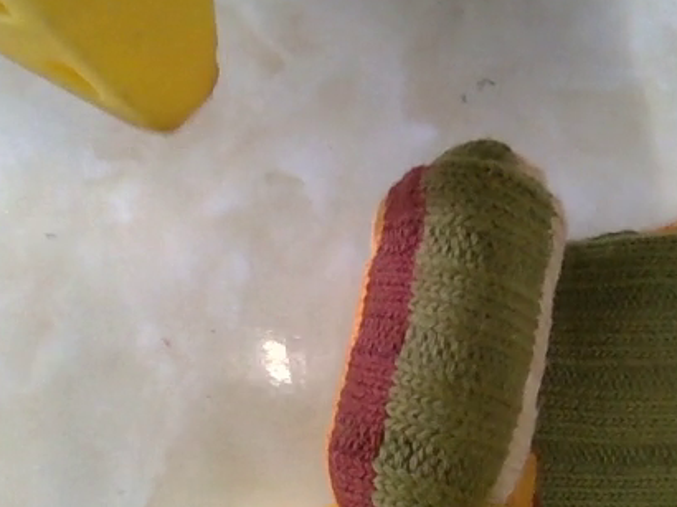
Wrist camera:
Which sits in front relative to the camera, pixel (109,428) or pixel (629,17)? pixel (109,428)
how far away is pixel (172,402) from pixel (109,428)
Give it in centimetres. 1.1 cm
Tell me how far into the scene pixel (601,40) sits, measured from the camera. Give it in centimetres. 13.7 cm
